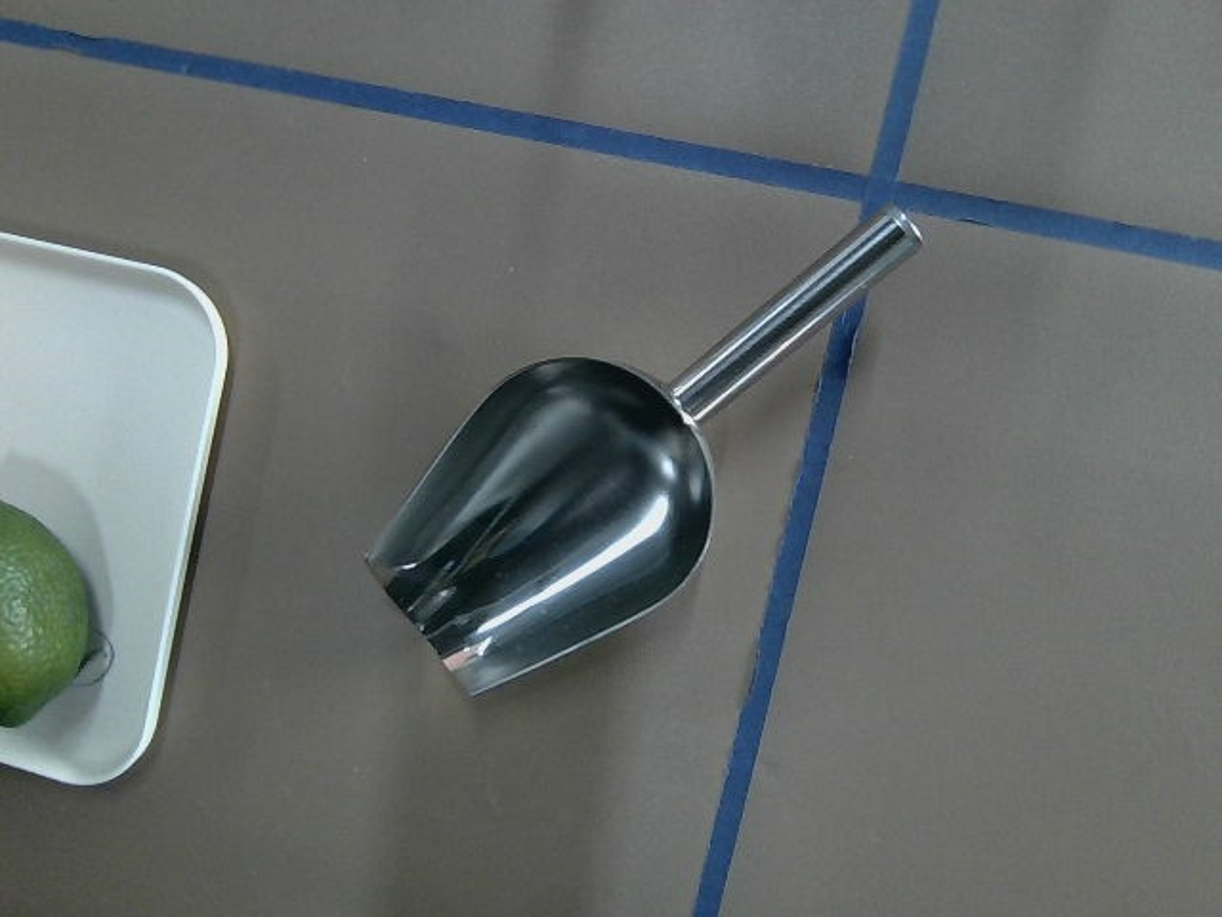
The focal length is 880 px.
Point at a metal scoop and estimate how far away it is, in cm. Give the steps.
Position in the image: (562, 514)
Edges: (416, 626), (913, 225)
Apparent size = sqrt((913 - 416)^2 + (626 - 225)^2) = 639 px
Actual size ≈ 23.7 cm
Depth = focal length * actual size / apparent size = 880 * 23.7 / 639 = 32.6 cm
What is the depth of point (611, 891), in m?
0.362
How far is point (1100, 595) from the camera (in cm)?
33.3
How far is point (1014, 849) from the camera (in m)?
0.341
